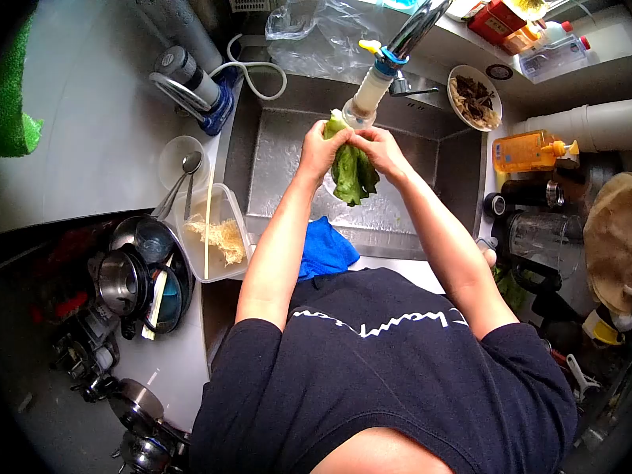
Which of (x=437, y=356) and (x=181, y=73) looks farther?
(x=181, y=73)

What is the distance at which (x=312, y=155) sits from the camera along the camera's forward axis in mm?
362

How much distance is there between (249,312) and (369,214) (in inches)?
20.20

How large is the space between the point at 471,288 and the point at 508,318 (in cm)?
7.6

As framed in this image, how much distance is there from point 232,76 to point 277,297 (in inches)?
17.55

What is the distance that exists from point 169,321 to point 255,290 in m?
0.276

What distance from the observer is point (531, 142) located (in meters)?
0.352

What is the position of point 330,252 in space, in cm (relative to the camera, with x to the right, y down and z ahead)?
(2.9, 3.2, 48.5)

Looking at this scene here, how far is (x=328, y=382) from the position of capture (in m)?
0.177

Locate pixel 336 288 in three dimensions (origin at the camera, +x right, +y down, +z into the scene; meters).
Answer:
(0.032, 0.082, 0.379)

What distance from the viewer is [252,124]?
2.063 ft

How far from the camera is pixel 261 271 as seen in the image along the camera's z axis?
324mm

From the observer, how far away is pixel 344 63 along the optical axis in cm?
39.2

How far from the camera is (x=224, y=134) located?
0.450 m

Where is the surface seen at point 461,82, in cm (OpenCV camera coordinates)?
(35.5, -38.2, 43.3)

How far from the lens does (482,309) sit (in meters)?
0.235

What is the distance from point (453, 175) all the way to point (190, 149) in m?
0.863

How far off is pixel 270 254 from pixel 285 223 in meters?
0.049

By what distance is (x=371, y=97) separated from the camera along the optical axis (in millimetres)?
240
